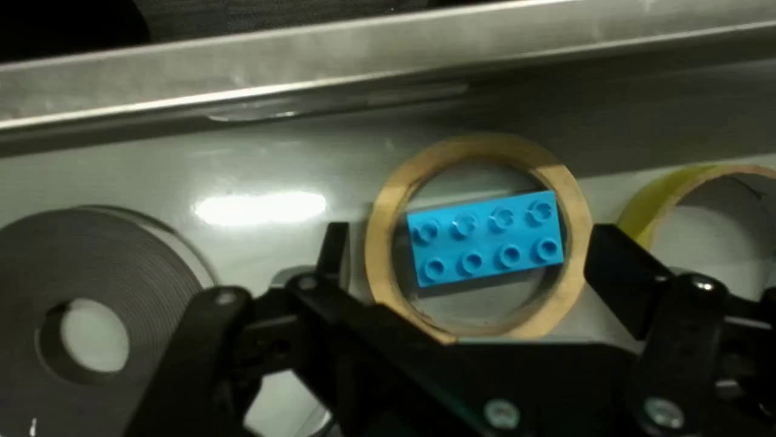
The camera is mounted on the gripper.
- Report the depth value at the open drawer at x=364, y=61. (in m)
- That's 0.162 m.
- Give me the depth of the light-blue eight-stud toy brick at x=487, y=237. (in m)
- Roughly 0.226 m.
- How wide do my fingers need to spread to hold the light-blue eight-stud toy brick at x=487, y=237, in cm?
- My estimate is 3.9 cm.
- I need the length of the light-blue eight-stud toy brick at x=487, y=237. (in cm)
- My estimate is 7.6 cm.
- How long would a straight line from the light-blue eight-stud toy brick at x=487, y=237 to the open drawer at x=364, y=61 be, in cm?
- Roughly 11.0 cm.
